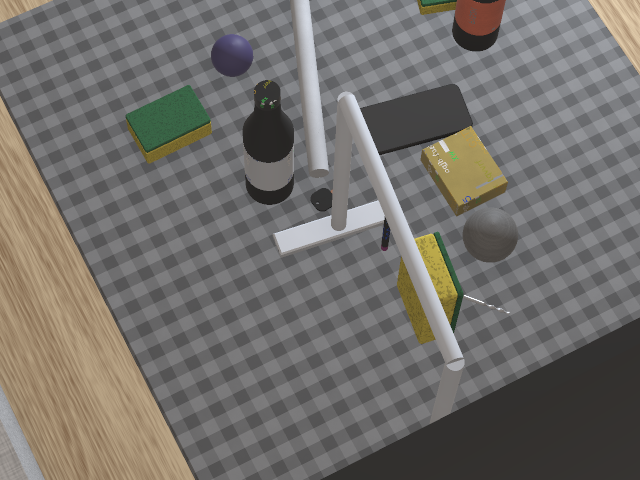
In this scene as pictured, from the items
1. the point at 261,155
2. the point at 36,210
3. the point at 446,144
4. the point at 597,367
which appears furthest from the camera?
the point at 36,210

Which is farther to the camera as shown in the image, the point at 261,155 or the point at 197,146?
the point at 197,146

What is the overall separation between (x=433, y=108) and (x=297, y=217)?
0.227 meters

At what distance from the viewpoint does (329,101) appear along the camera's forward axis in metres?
2.070

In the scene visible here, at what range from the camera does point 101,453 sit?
2.659m

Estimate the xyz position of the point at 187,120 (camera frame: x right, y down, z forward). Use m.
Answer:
(-0.164, -0.148, 2.014)

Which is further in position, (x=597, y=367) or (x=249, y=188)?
(x=249, y=188)

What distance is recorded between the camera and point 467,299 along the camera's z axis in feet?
6.428

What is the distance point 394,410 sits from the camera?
1.904 metres

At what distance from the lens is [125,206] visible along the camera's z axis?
6.580 feet

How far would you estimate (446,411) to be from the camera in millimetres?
1698

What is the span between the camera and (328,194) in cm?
201.3

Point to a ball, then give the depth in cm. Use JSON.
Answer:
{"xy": [490, 235], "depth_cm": 192.8}

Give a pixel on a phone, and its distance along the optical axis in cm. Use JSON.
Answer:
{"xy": [417, 118], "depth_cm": 205.3}

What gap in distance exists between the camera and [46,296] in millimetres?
2769

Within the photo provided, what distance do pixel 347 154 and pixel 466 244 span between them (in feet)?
0.764

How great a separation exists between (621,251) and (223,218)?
48.9cm

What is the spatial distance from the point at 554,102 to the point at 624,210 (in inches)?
6.70

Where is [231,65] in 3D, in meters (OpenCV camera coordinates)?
(-0.111, -0.219, 2.042)
